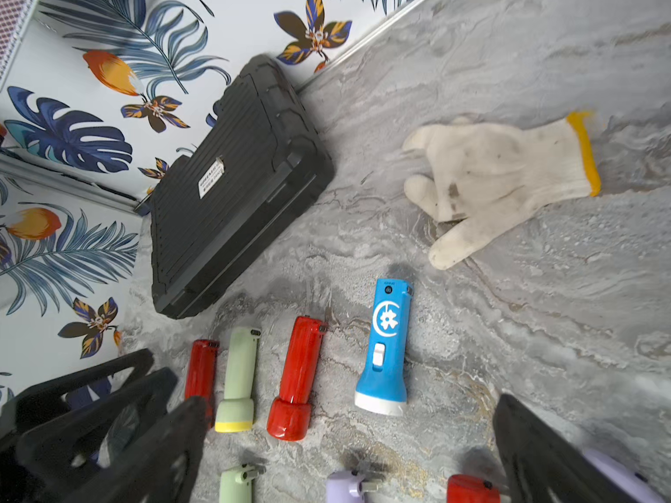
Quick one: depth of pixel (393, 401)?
About 25.8 cm.
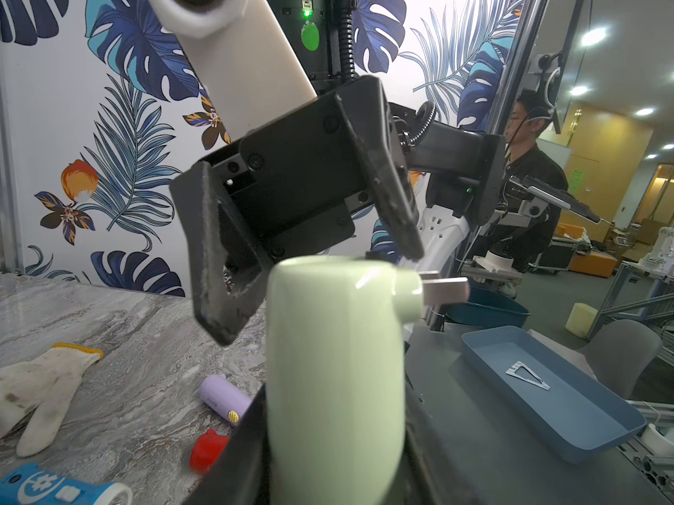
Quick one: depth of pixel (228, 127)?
About 14.2 cm.
